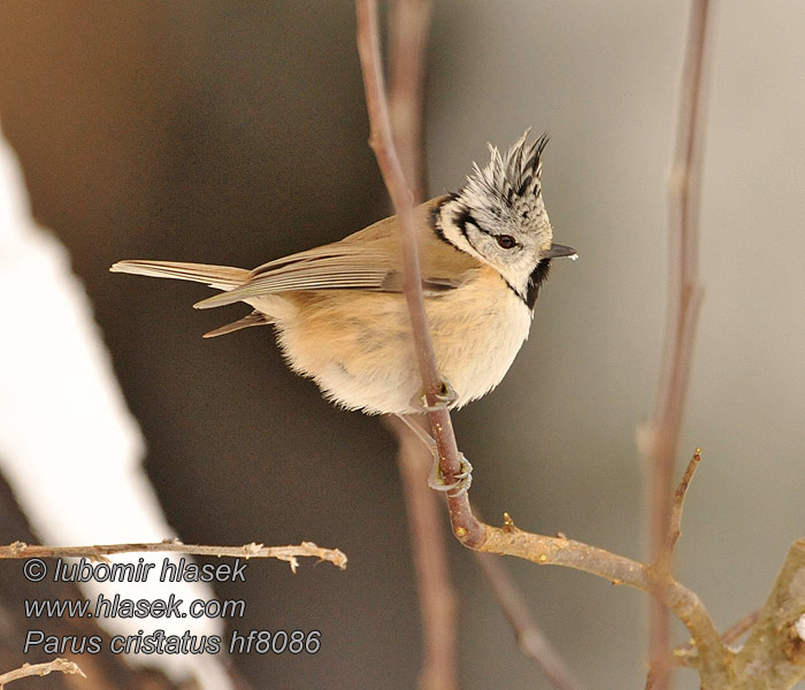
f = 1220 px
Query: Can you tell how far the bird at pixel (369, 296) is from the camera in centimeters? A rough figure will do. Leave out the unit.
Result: 28
